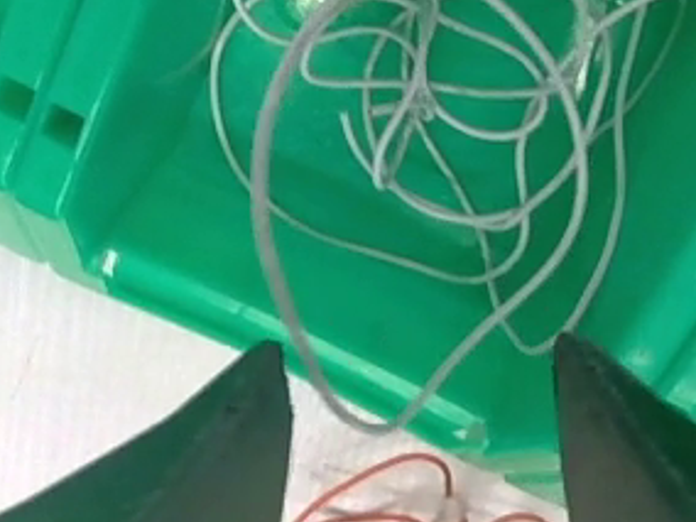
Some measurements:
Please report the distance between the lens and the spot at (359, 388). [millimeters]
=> 219
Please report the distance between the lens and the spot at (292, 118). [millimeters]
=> 237
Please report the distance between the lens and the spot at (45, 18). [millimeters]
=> 160
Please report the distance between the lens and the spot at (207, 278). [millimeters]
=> 216
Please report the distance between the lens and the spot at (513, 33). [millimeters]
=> 220
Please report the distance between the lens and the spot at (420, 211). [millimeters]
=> 242
